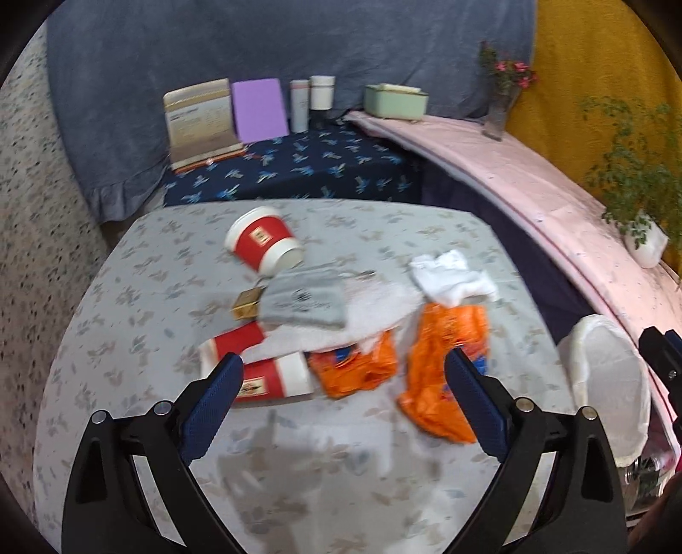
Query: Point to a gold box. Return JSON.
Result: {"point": [246, 304]}
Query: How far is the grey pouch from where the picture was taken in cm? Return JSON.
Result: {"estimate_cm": 22.7}
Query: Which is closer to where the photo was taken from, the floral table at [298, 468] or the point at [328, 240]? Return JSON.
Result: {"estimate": "floral table at [298, 468]"}
